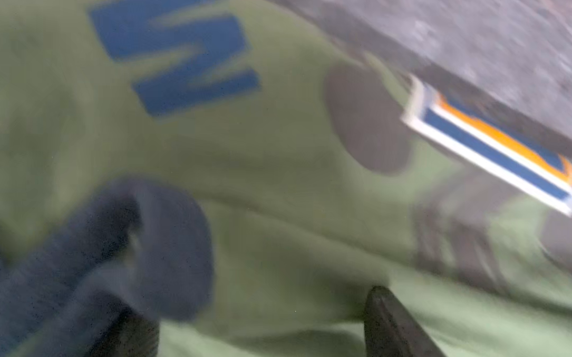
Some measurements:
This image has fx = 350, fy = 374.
Which is farther away in this picture, point 97,341 or point 532,79?

Point 532,79.

Report the point-to-point distance between point 549,106 and point 389,31.

About 0.060 m.

Depth reading at point 139,326?

About 0.083 m.

